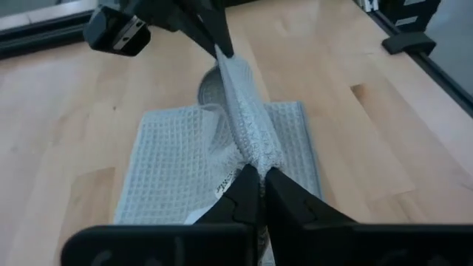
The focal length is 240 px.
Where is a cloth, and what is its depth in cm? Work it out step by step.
Position in the image: (199, 140)
Endpoints: (133, 147), (304, 116)
Size in pixels = √((304 - 133)² + (147 - 116)²) = 174 px
Actual size ≈ 19.5 cm
Depth = focal length · actual size / size in pixels = 240 · 19.5 / 174 = 26.9 cm
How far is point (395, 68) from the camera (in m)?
0.285
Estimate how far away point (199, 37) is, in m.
0.191
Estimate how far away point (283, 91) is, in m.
0.289
